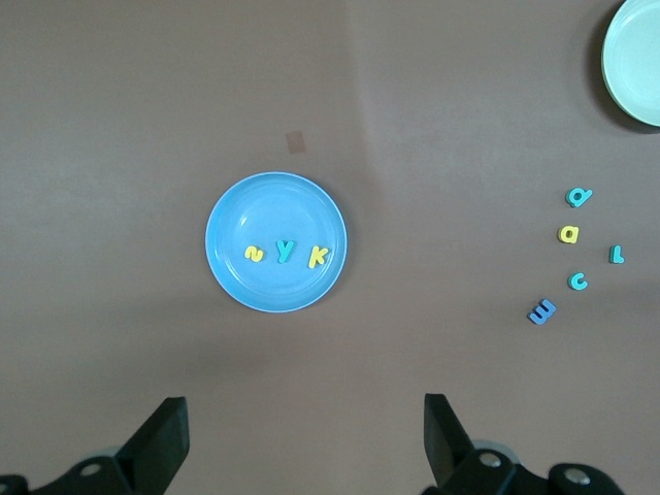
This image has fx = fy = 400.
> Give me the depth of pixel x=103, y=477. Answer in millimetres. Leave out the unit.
99
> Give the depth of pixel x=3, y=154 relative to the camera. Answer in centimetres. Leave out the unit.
57.1
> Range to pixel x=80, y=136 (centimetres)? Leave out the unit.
56.9
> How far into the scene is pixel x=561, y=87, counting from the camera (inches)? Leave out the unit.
22.2
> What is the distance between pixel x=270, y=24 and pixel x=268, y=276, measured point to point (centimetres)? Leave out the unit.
35.5
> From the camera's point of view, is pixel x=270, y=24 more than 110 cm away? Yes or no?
no
